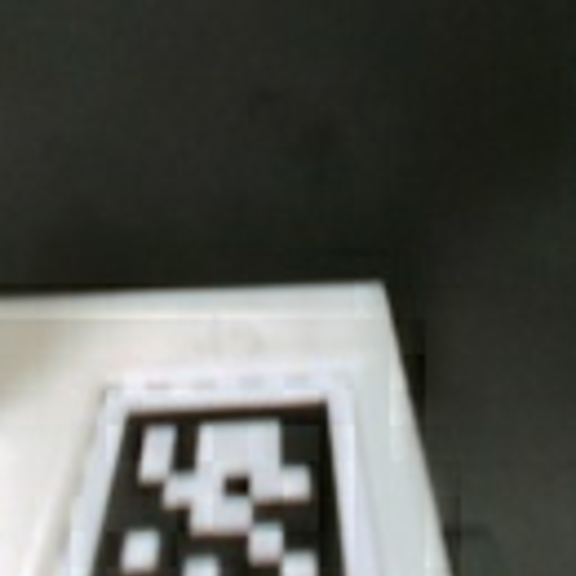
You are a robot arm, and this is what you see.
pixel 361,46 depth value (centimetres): 9.3
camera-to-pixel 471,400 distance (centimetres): 10.2
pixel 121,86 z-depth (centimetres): 9.3
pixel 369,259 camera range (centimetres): 9.8
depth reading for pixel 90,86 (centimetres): 9.3
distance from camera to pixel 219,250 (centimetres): 9.7
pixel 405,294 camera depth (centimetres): 9.9
